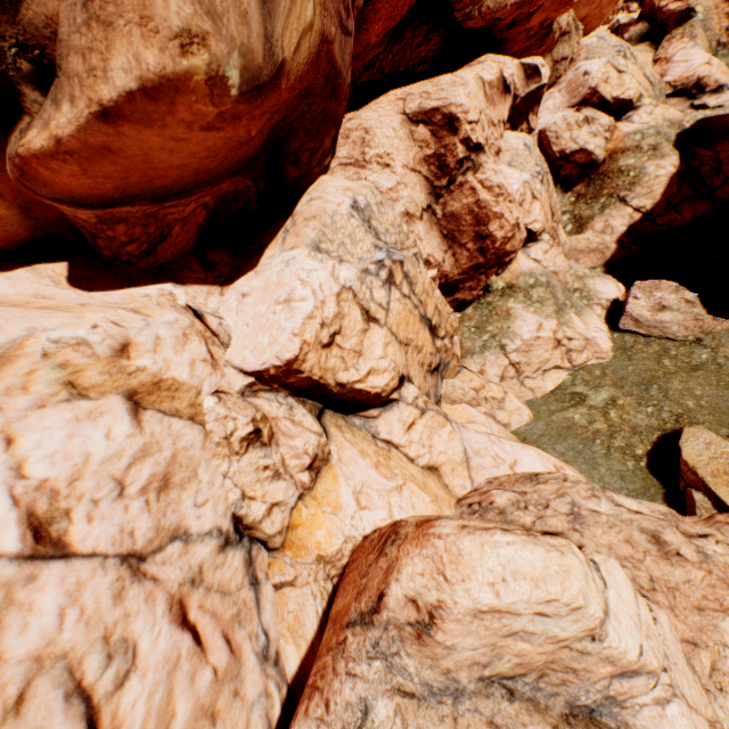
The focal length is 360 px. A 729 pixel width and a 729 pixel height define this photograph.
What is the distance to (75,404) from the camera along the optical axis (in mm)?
5383

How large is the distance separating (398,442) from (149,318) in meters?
6.22

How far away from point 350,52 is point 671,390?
46.7ft

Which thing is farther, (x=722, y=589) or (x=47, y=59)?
(x=722, y=589)

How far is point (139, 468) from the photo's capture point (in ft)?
19.0

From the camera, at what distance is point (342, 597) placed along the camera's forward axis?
6516 millimetres

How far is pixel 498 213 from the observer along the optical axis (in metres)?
13.1

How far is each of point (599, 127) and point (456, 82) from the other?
47.3ft

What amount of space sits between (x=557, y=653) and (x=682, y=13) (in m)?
43.1

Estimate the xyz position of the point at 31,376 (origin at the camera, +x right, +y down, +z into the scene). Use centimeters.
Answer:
(-453, 16, 496)

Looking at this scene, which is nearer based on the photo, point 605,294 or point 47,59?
point 47,59

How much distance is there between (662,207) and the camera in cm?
1920

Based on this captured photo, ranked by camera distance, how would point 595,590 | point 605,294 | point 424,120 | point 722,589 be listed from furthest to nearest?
point 605,294 → point 424,120 → point 722,589 → point 595,590

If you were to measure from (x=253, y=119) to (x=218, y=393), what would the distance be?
205 inches

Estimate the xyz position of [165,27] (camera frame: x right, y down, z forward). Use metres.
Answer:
(-2.65, -4.49, 4.87)

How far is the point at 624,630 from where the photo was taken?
15.4 ft

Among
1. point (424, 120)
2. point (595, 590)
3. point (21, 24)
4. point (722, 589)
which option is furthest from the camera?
point (424, 120)

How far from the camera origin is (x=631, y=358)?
14.0 meters

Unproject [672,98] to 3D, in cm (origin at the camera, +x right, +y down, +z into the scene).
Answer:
(2035, -1757, 2408)

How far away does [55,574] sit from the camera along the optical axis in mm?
4234

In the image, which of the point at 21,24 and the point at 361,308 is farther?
the point at 361,308

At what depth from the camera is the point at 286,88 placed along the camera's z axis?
6805mm

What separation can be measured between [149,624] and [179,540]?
125cm
